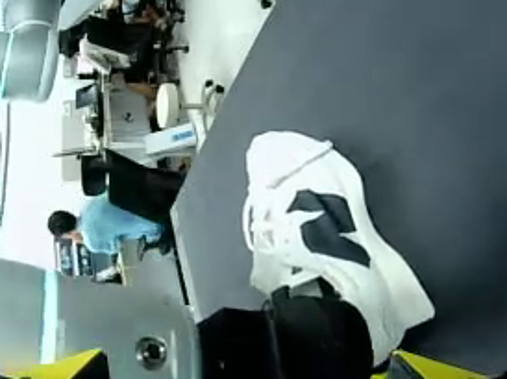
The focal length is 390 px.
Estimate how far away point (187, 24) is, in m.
3.34
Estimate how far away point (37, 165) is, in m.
3.47
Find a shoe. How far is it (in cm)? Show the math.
Location: (309, 228)
Endpoints: (255, 285), (371, 220)
Apparent size = √((371 - 255)² + (285 - 220)²) = 133 px
Actual size ≈ 12.9 cm
Depth = focal length · actual size / apparent size = 390 · 12.9 / 133 = 37.8 cm
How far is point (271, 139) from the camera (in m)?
0.43
